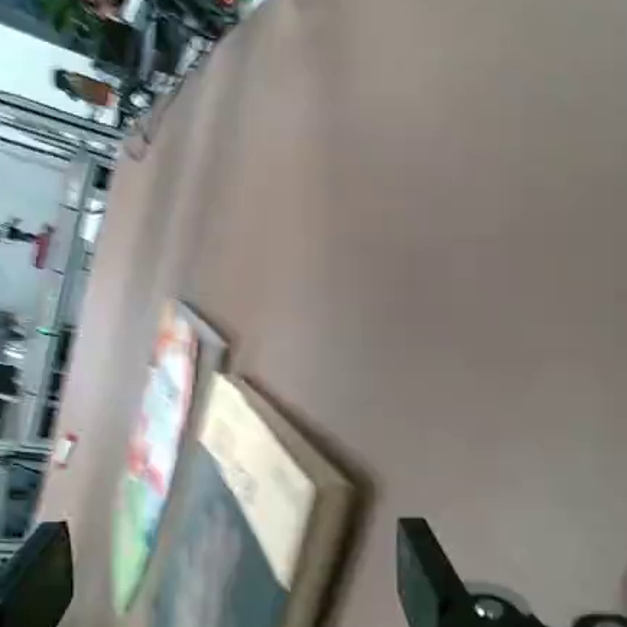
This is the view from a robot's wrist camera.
Input: Please estimate the fingertips' distance from the dark book at [265, 504]. Give it in cm.
Output: Approx. 13.2 cm
